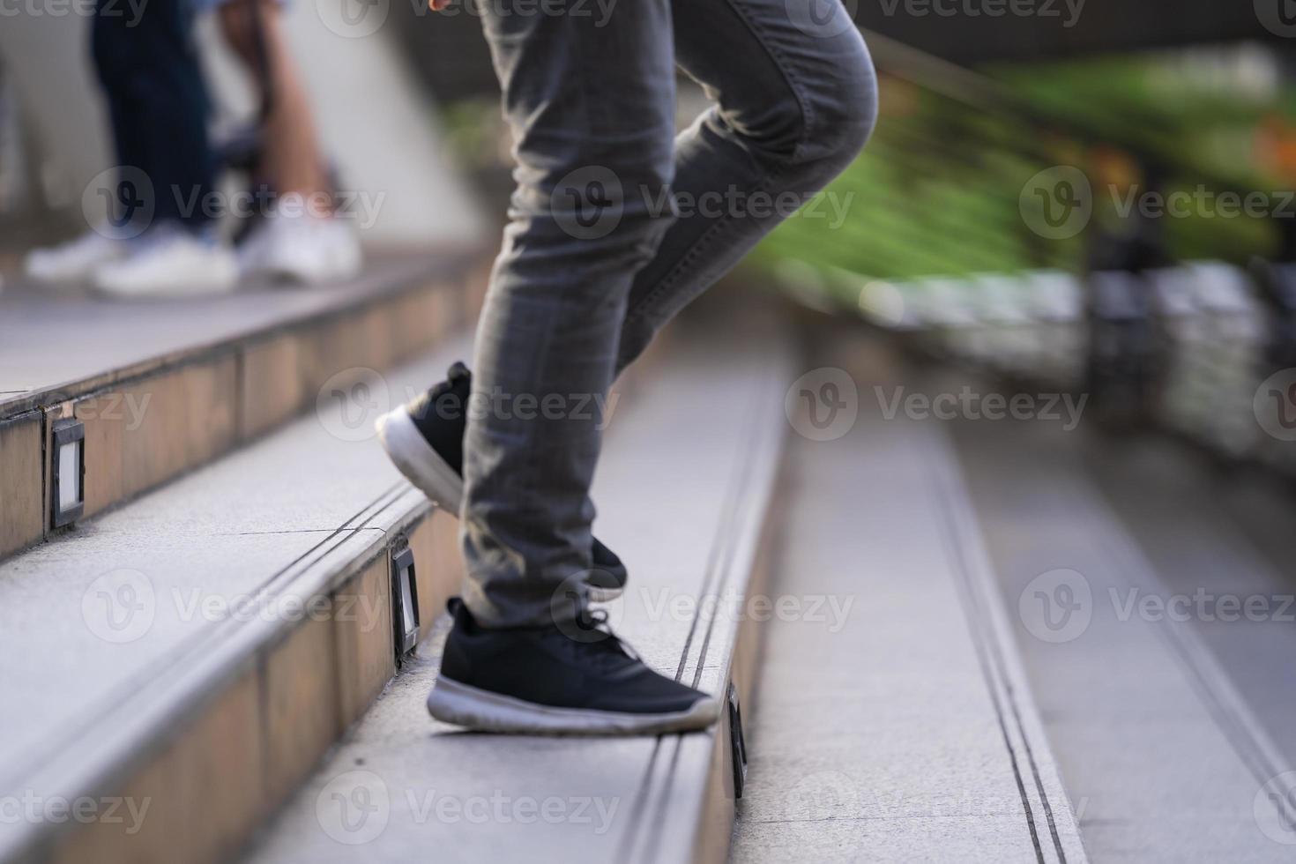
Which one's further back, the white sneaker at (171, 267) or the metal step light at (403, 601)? The white sneaker is deeper.
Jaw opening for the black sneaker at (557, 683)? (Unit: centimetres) Best guess: 9.3 centimetres.
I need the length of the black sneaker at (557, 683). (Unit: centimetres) Maybe 26.2 centimetres.
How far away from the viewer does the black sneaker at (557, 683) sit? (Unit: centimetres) Somewhere near 190.8 centimetres.
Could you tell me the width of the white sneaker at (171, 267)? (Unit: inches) Around 4.4 inches across.
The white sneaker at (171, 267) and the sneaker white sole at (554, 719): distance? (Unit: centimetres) I get 172.2 centimetres.
